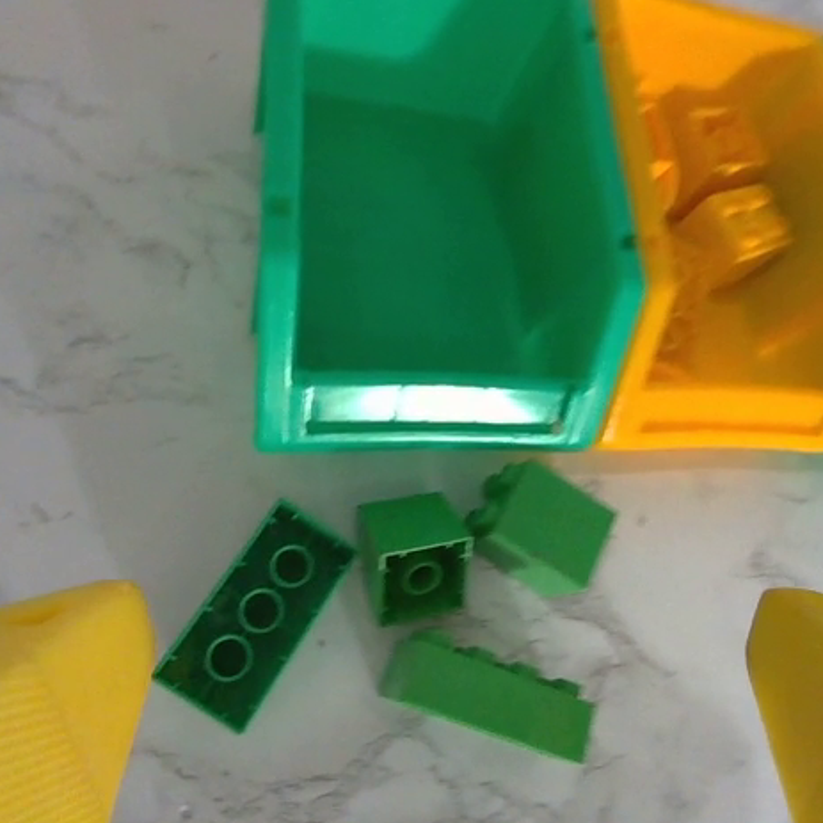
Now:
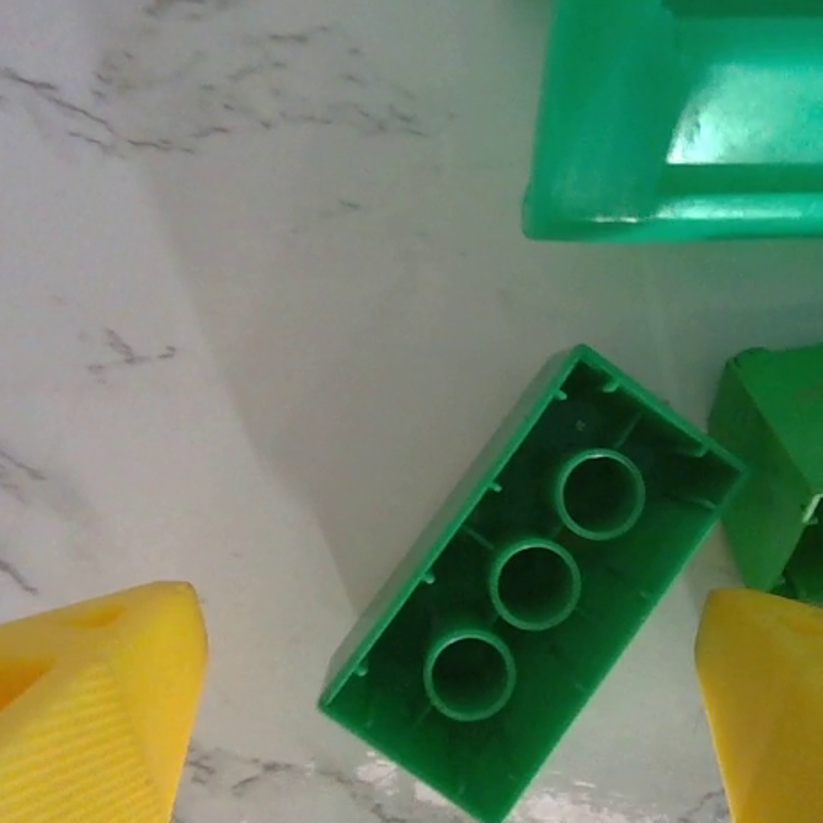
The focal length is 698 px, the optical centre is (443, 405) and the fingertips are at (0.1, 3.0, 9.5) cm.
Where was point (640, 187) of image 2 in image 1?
[298, 431]
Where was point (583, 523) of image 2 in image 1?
[284, 579]
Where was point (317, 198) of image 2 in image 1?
[155, 435]
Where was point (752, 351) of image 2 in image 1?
[371, 502]
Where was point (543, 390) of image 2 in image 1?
[264, 518]
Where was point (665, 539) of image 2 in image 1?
[323, 585]
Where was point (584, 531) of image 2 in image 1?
[284, 583]
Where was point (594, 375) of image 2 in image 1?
[288, 511]
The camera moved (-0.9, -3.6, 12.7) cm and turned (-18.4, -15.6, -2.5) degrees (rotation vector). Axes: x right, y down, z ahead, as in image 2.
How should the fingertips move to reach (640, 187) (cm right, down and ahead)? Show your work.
Match in image 1: (298, 431)
Lens distortion: small
Corrected for the turn = (298, 431) rotated by (18.4, 15.6, 2.5) degrees = (494, 199)
Disparity in x = 494 − 640 = -146 px
Pixels from centre = 494 − 443 = 51 px
Depth = (focal length × move right − pixels from centre × move ahead) ÷ disparity = (698 × (-0.9) − 51 × 12.7) ÷ (-146) = (-628.2 − 647.7) ÷ (-146) = -1275.9 ÷ (-146) = 8.7 cm
Right of the camera = (x − centre x) × depth ÷ focal length = (640 − 443) × 8.7 ÷ 698 = 2.5 cm
Down from the camera = (y − centre y) × depth ÷ focal length = (187 − 405) × 8.7 ÷ 698 = -2.7 cm
From the fingertips = (right, down, depth) − fingertips = (2.5, -2.7, 8.7) − (0.1, 3.0, 9.5) = (2.4, -5.7, -0.8) cm
Would the fingertips close on that exact spot? no
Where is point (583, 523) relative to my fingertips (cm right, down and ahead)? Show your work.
Match in image 1: (284, 579)
Lens distortion: small
Corrected for the turn = (284, 579) rotated by (18.4, 15.6, 2.5) degrees = (478, 346)
Disparity in y = 346 − 523 = -177 px
Pixels from centre = 346 − 405 = -59 px
Depth = (focal length × move down − pixels from centre × move ahead) ÷ disparity = (698 × (-3.6) − (-59) × 12.7) ÷ (-177) = (-2512.8 − (-749.3)) ÷ (-177) = -1763.5 ÷ (-177) = 10.0 cm
Right of the camera = (x − centre x) × depth ÷ focal length = (583 − 443) × 10.0 ÷ 698 = 2.0 cm
Down from the camera = (y − centre y) × depth ÷ focal length = (523 − 405) × 10.0 ÷ 698 = 1.7 cm
From the fingertips = (right, down, depth) − fingertips = (2.0, 1.7, 10.0) − (0.1, 3.0, 9.5) = (1.9, -1.3, 0.5) cm
Would the fingertips close on that exact spot? maybe
